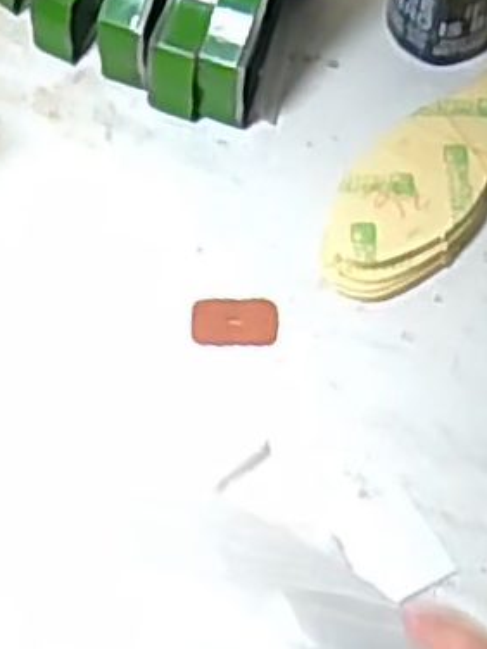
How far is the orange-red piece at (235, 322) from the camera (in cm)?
68.2
